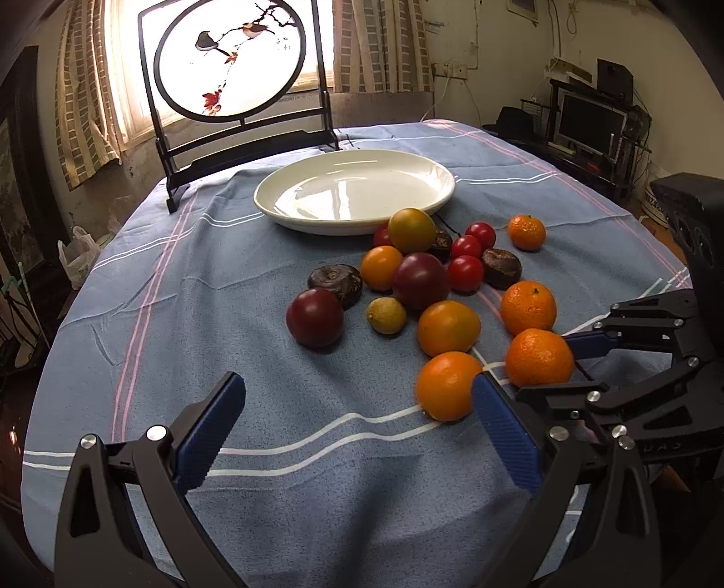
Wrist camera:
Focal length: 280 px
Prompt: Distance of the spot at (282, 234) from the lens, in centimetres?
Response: 29.9 cm

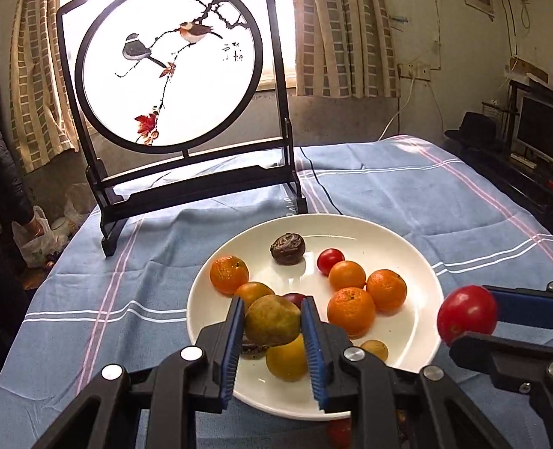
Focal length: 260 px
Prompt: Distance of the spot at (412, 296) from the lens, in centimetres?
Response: 24.5 cm

